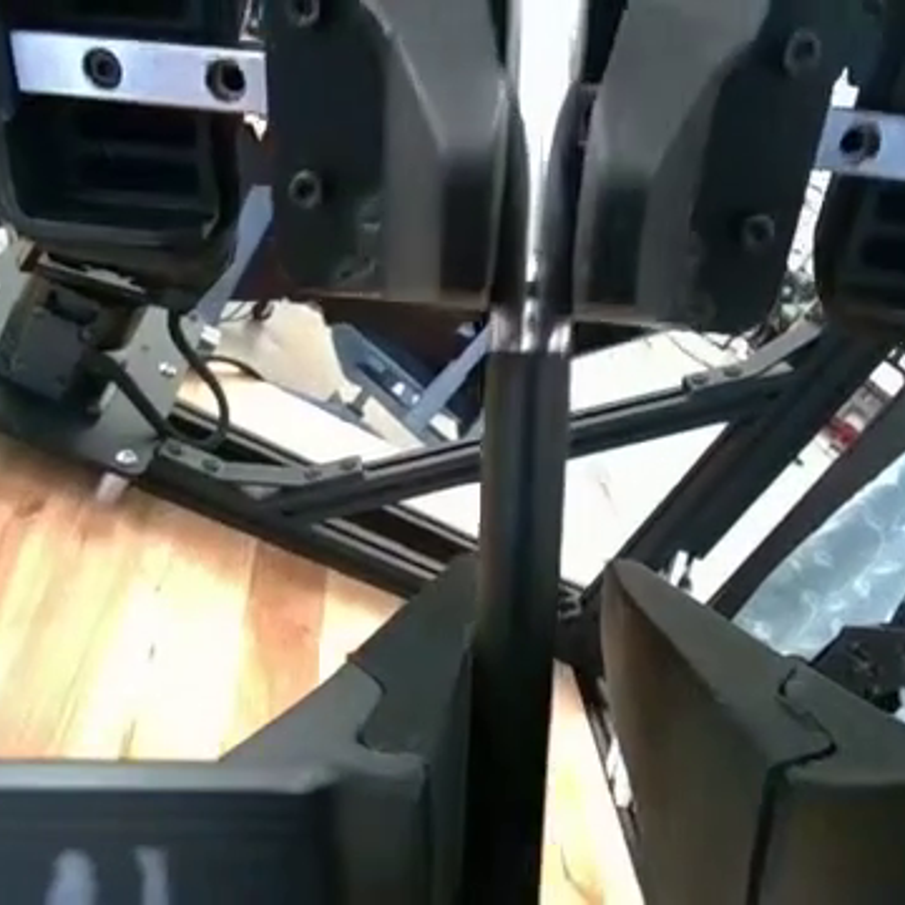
Is the fingertip distance to the thin makeup brush at (524, 355) shorter than 1 inch?
=> No
